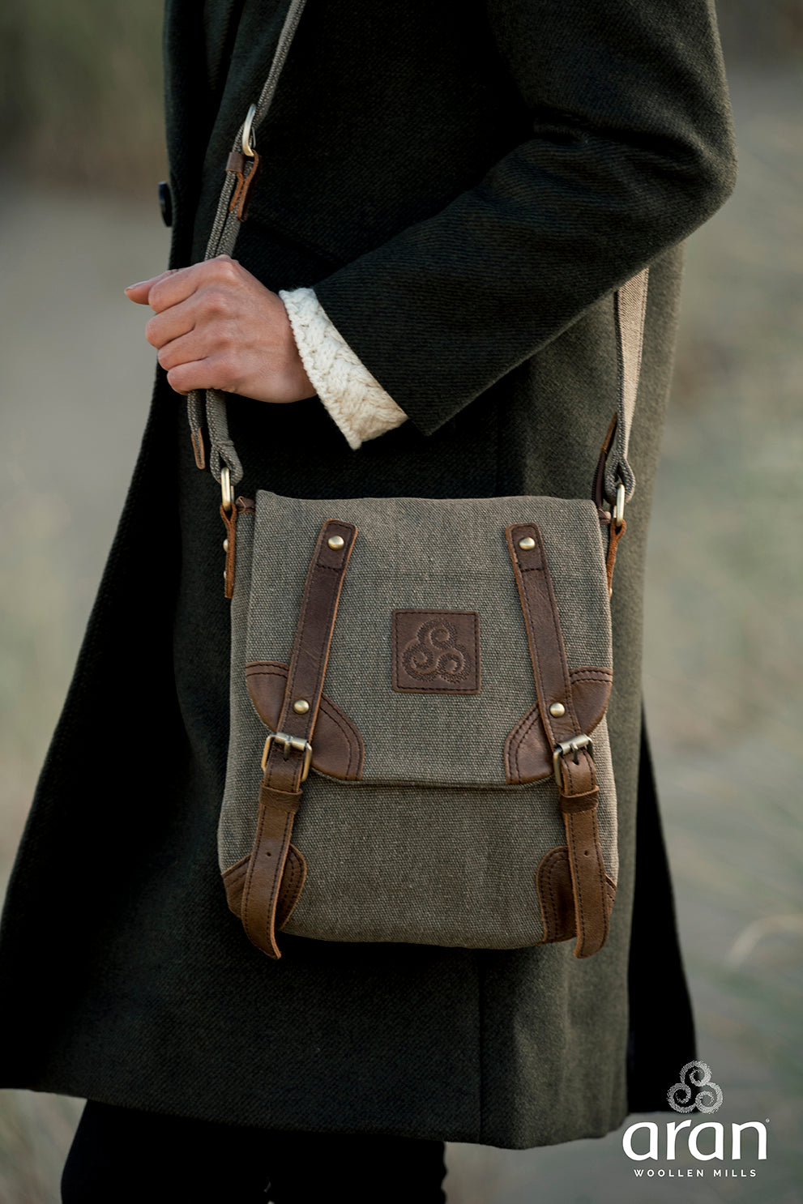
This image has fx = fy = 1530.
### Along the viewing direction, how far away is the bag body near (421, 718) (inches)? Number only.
35.1

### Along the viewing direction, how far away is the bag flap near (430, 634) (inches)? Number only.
35.3

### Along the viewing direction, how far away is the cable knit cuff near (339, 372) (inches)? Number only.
36.9

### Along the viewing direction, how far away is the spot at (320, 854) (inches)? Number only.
34.9

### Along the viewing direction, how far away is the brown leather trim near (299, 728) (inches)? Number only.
34.8

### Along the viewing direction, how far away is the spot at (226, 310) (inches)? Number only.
36.5

